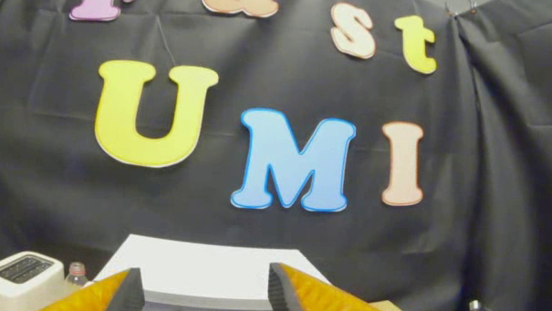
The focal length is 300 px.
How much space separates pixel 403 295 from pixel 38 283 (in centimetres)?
117.4

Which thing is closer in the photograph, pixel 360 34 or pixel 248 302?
pixel 248 302

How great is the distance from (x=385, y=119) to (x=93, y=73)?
0.968 m

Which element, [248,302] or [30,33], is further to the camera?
[30,33]

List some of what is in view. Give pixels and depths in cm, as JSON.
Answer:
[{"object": "small bottle", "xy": [75, 274], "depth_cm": 45.3}, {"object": "white toaster", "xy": [17, 283], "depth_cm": 35.6}, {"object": "white microwave", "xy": [203, 274], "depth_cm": 51.1}]

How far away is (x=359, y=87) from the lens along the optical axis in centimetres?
94.6

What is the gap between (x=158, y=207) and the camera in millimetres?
743

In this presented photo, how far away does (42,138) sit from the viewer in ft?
2.084

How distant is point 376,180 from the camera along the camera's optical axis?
3.086ft

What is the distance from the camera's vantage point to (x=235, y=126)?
0.833 metres

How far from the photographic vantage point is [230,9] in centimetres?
84.9

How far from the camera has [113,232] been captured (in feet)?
2.270

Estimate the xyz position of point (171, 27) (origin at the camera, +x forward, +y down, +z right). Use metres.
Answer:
(0.798, -0.463, -0.311)

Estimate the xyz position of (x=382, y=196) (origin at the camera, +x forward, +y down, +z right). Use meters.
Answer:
(0.938, 0.157, 0.368)

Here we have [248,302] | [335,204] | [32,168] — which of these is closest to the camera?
[248,302]

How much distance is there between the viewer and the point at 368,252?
91.7cm

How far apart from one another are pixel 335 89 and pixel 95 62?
766 mm

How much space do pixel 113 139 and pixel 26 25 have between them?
0.603 metres
